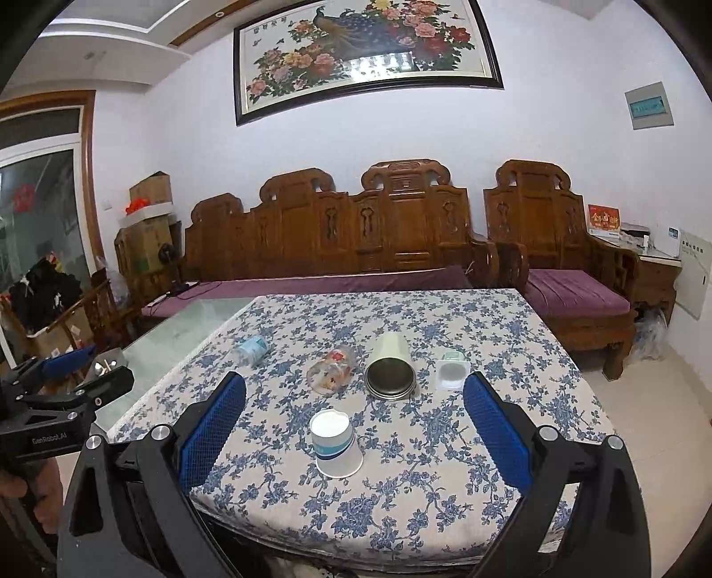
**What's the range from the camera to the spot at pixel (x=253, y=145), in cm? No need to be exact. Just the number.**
161

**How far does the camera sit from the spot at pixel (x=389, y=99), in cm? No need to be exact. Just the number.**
133

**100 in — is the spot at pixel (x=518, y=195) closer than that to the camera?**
yes

